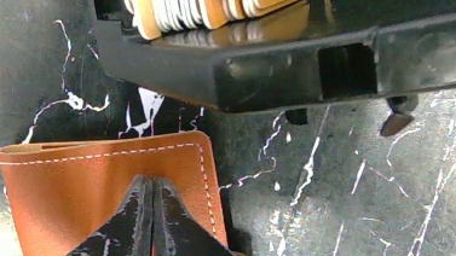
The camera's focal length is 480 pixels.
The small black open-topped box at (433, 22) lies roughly 4.1 inches from the fingertips.
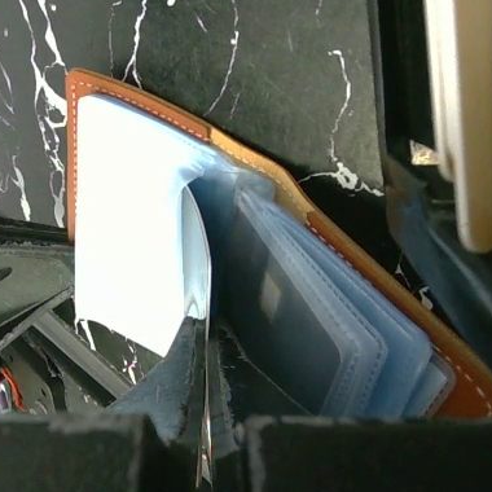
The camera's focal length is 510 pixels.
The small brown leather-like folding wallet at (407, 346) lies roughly 2.5 inches from the fingertips.
